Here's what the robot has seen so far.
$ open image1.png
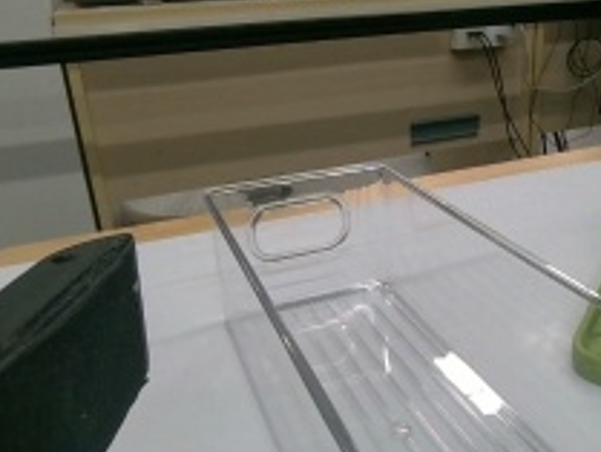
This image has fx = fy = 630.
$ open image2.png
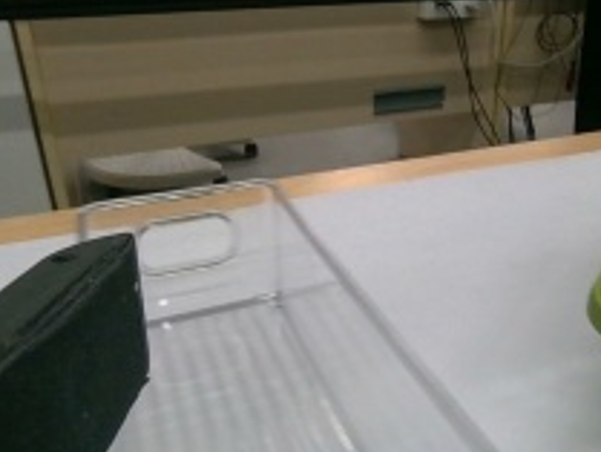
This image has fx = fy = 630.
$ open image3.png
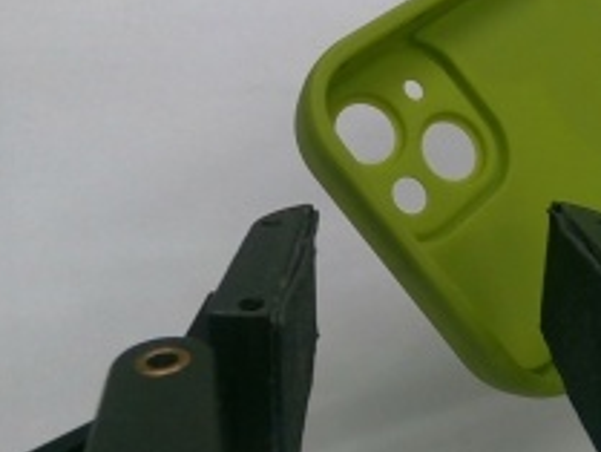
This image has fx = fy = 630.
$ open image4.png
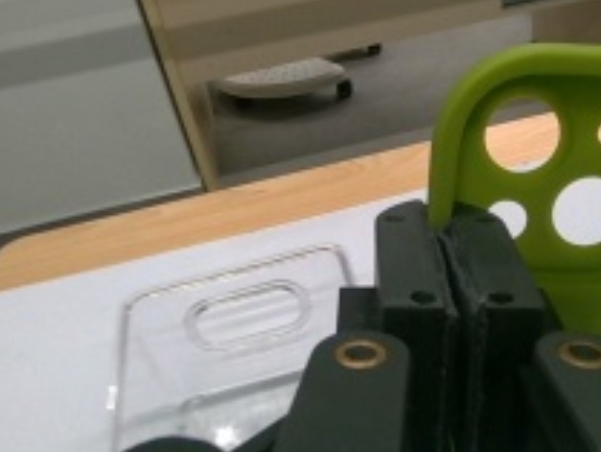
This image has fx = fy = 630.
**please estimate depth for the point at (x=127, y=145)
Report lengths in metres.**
Approx. 1.47 m

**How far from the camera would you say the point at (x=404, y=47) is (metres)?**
Approx. 2.16 m

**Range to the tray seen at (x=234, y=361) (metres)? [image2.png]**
Approx. 0.32 m

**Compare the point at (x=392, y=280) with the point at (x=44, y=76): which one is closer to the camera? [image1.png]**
The point at (x=392, y=280)

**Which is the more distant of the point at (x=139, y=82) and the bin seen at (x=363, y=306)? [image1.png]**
The point at (x=139, y=82)

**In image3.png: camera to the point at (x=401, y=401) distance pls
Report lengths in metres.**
Approx. 0.19 m

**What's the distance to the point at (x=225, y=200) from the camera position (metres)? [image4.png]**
Approx. 0.50 m

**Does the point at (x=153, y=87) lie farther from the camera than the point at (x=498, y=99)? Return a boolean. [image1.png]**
False

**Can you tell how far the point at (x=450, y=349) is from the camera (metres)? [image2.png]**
Approx. 0.32 m

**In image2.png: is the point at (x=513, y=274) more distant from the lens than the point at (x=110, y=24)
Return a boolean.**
False

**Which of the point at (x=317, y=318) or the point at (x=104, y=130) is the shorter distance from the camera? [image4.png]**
The point at (x=317, y=318)

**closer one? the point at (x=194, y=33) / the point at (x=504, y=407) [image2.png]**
The point at (x=504, y=407)

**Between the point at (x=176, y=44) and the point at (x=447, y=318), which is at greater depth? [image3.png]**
The point at (x=176, y=44)

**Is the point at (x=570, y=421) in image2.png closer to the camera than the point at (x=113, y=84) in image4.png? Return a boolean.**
True

